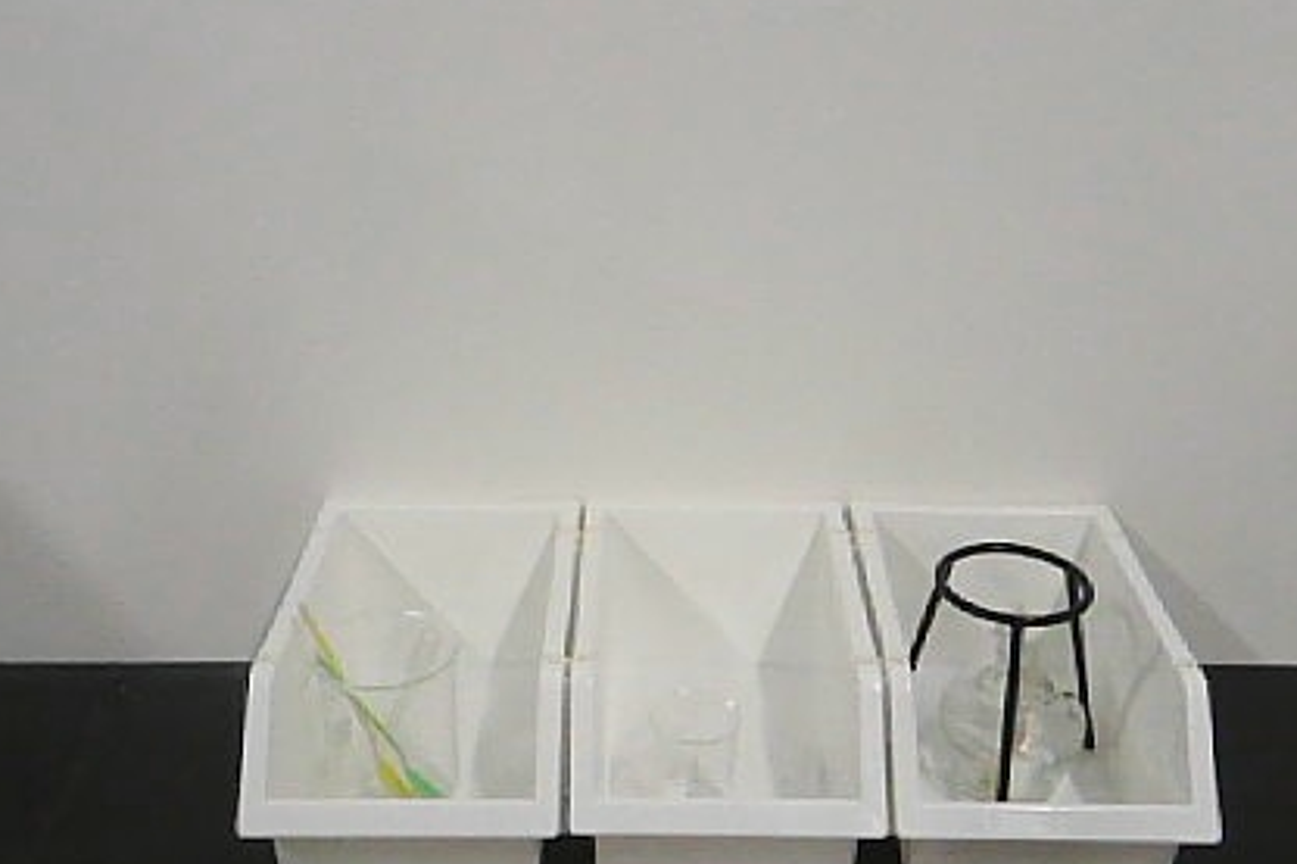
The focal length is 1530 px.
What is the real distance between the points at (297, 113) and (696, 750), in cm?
41.5
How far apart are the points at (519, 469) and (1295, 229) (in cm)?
46.2
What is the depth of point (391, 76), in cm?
81.9
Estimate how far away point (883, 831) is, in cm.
73.6
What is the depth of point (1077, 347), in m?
0.877
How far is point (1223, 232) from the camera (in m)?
0.859
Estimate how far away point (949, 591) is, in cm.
92.0
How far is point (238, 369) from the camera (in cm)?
88.5
